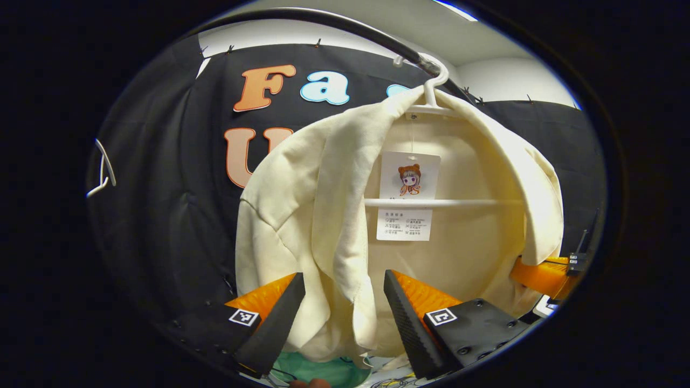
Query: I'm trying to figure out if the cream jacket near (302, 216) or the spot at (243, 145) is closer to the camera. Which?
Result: the cream jacket near (302, 216)
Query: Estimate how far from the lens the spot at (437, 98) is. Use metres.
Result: around 0.123 metres
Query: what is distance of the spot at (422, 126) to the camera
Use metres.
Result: around 0.134 metres
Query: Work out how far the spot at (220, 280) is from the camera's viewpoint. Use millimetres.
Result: around 717 millimetres
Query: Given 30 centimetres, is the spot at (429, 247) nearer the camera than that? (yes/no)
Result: yes
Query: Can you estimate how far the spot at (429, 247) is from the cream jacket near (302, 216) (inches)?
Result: around 5.2 inches
